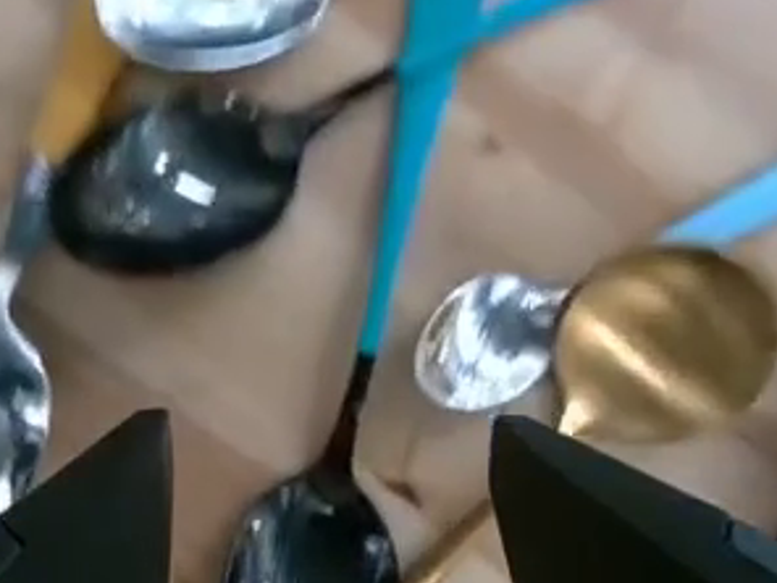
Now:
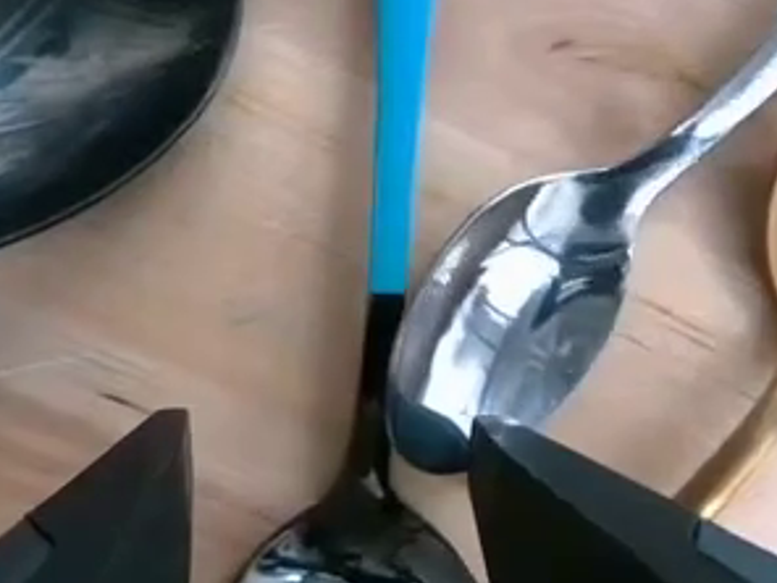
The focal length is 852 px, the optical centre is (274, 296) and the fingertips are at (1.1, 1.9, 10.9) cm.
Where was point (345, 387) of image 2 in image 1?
[332, 404]
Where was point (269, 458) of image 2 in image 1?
[272, 440]
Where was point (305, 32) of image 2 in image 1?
[333, 207]
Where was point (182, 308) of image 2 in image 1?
[236, 341]
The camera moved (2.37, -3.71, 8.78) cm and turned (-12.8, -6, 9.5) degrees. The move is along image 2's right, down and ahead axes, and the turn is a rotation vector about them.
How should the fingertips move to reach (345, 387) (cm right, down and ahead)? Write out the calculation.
Match in image 1: (332, 404)
Lens distortion: small
With the camera's turn undone = (332, 404) rotated by (12.8, 6, -9.5) degrees = (424, 195)
Disparity in y = 195 − 387 = -192 px
Pixels from centre = 195 − 296 = -101 px
Depth = (focal length × move down − pixels from centre × move ahead) ÷ disparity = (852 × (-3.71) − (-101) × 8.78) ÷ (-192) = (-3160.92 − (-886.78)) ÷ (-192) = -2274.14 ÷ (-192) = 11.8 cm
Right of the camera = (x − centre x) × depth ÷ focal length = (345 − 274) × 11.8 ÷ 852 = 1.0 cm
Down from the camera = (y − centre y) × depth ÷ focal length = (387 − 296) × 11.8 ÷ 852 = 1.3 cm
From the fingertips = (right, down, depth) − fingertips = (1.0, 1.3, 11.8) − (1.1, 1.9, 10.9) = (-0.1, -0.6, 0.9) cm
Is that point where the fingertips would close? maybe
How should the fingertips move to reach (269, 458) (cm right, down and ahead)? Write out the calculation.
Match in image 1: (272, 440)
Lens distortion: small
With the camera's turn undone = (272, 440) rotated by (12.8, 6, -9.5) degrees = (369, 240)
Disparity in y = 240 − 458 = -218 px
Pixels from centre = 240 − 296 = -56 px
Depth = (focal length × move down − pixels from centre × move ahead) ÷ disparity = (852 × (-3.71) − (-56) × 8.78) ÷ (-218) = (-3160.92 − (-491.68)) ÷ (-218) = -2669.24 ÷ (-218) = 12.2 cm
Right of the camera = (x − centre x) × depth ÷ focal length = (269 − 274) × 12.2 ÷ 852 = -0.1 cm
Down from the camera = (y − centre y) × depth ÷ focal length = (458 − 296) × 12.2 ÷ 852 = 2.3 cm
From the fingertips = (right, down, depth) − fingertips = (-0.1, 2.3, 12.2) − (1.1, 1.9, 10.9) = (-1.2, 0.4, 1.3) cm
Is that point where the fingertips would close? maybe
